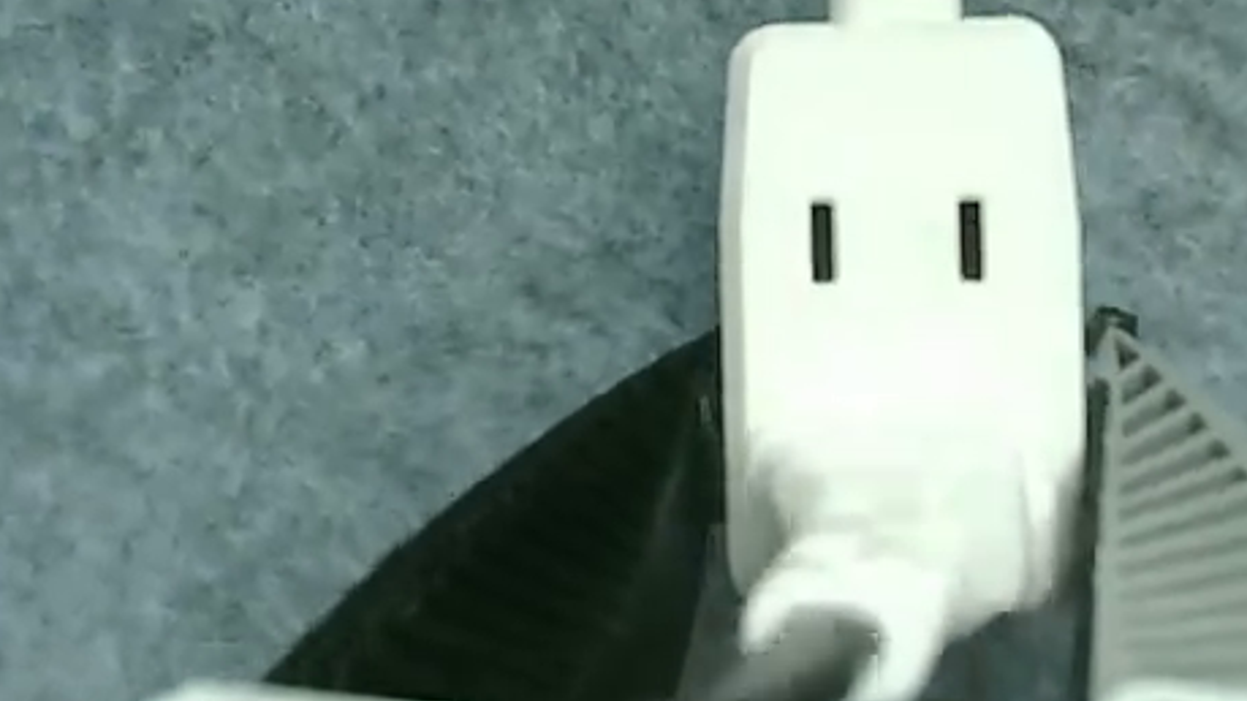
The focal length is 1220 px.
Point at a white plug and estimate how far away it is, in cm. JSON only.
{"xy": [903, 202], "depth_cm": 10.0}
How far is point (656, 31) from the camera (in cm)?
12.9
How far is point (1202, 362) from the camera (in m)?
0.117
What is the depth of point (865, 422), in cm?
9.9
